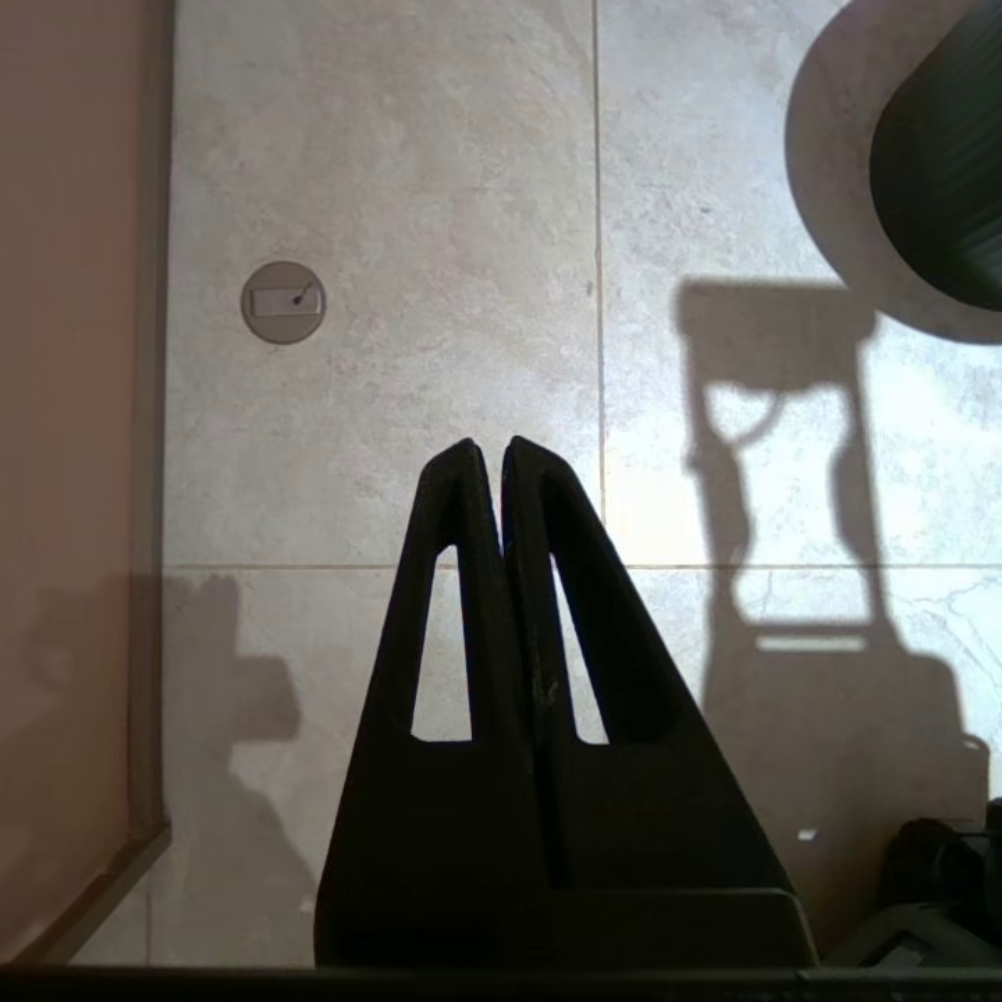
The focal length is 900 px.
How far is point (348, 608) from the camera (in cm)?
61.8
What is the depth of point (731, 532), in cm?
61.9
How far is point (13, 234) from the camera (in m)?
0.418
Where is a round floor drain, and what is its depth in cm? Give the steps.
Pixel: (284, 294)
Endpoints: (241, 303), (324, 303)
Apparent span = 324 - 241 = 83 px
True span ≈ 5.8 cm
Depth = focal length × true span / apparent span = 900 × 5.8 / 83 = 62.9 cm
